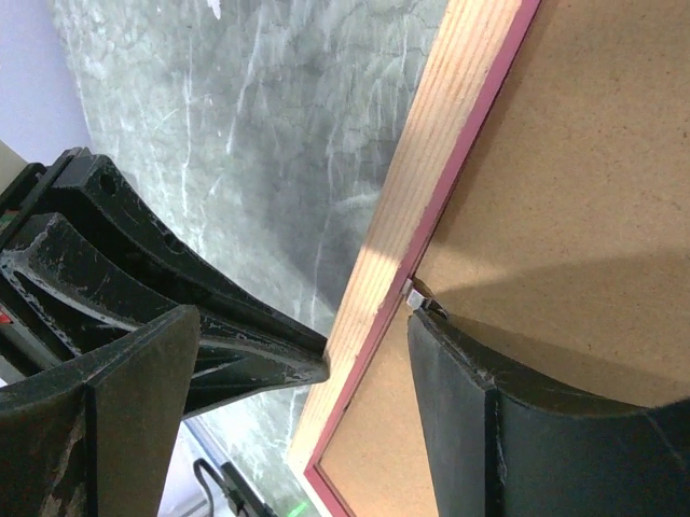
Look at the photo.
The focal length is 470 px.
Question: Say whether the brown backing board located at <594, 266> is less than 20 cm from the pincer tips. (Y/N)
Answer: Y.

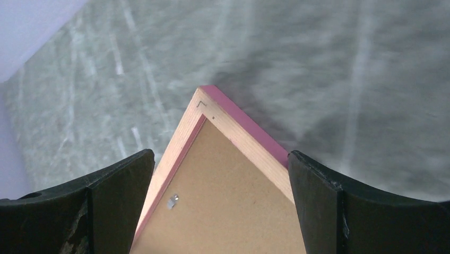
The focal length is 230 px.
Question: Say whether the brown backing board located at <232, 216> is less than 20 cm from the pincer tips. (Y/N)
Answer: Y.

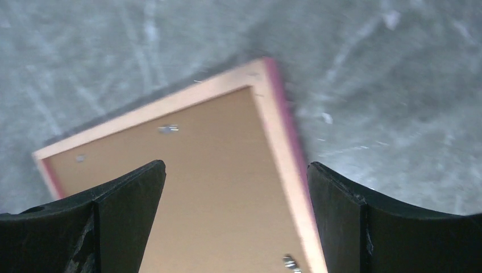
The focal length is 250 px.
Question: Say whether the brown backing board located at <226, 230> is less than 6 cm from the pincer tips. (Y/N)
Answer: N.

